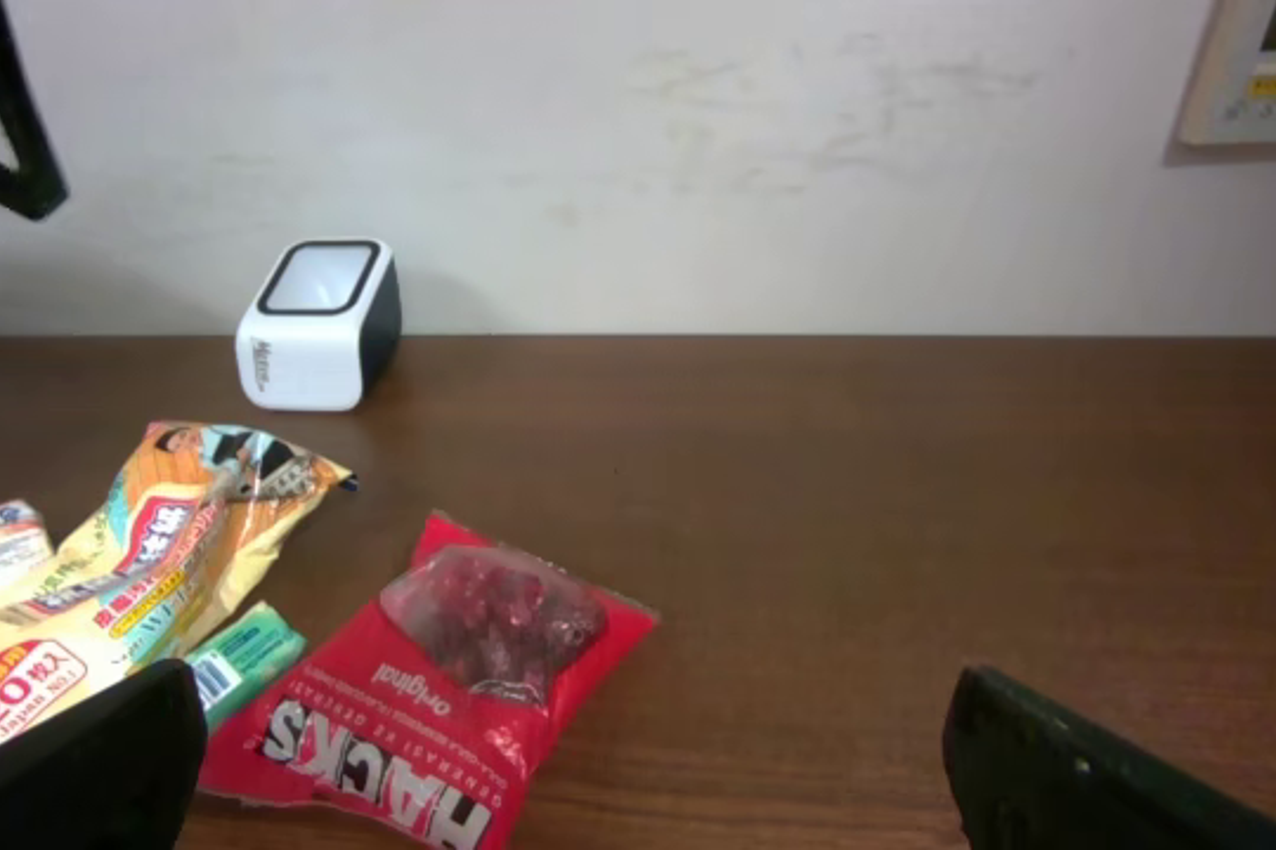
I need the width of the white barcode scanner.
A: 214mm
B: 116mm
B
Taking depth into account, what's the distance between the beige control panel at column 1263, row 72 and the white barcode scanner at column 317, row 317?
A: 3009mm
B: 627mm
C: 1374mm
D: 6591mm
B
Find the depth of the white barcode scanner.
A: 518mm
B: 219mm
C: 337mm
A
